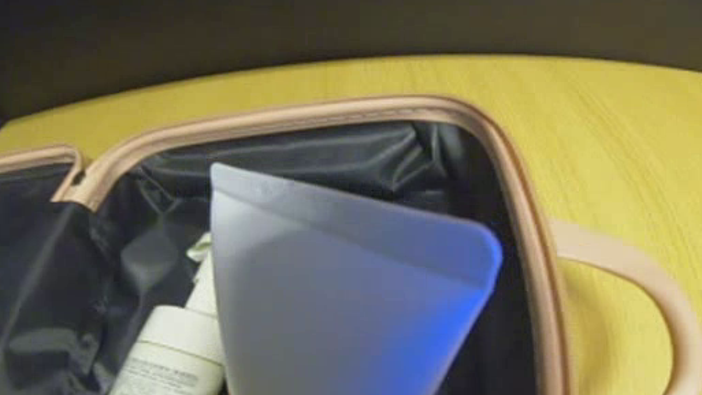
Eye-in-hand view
What's the distance from my viewpoint to the spot at pixel (x=448, y=38)?
a: 42.3 centimetres b: 62.6 centimetres c: 92.8 centimetres
a: 42.3 centimetres

Give me the depth of the spot at pixel (x=448, y=2).
a: 17.3 centimetres b: 8.2 centimetres c: 36.6 centimetres
c: 36.6 centimetres

distance camera the spot at pixel (x=315, y=38)
a: 43.3 centimetres b: 89.2 centimetres
a: 43.3 centimetres

distance camera the spot at pixel (x=478, y=19)
a: 78.8 centimetres b: 38.7 centimetres c: 19.0 centimetres
b: 38.7 centimetres

I want to know how far the spot at pixel (x=433, y=33) is from the camera.
a: 41.8 centimetres b: 9.7 centimetres c: 86.6 centimetres d: 20.1 centimetres
a: 41.8 centimetres

Estimate the true distance between the spot at pixel (x=448, y=38) and the spot at pixel (x=448, y=2).
a: 4.2 centimetres b: 9.4 centimetres c: 2.8 centimetres d: 6.3 centimetres
d: 6.3 centimetres

